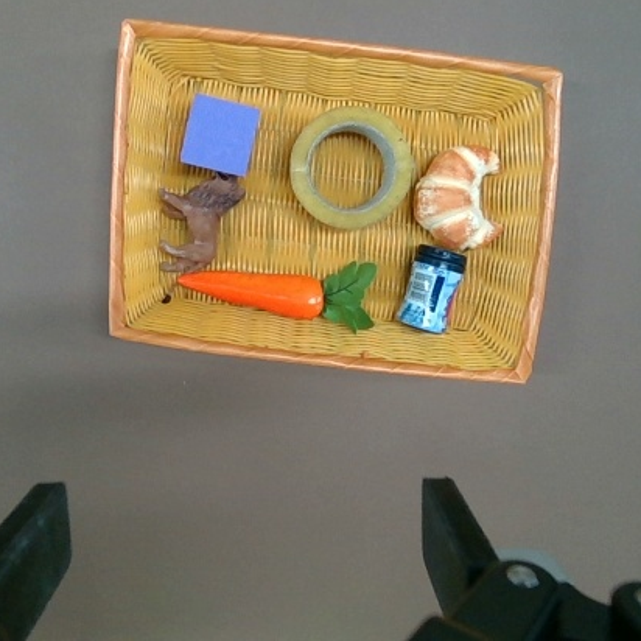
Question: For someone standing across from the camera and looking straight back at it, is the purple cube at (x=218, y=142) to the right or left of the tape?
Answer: Right.

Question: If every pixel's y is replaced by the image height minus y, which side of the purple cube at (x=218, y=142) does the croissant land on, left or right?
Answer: Right.

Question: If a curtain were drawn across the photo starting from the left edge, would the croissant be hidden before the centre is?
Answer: No.

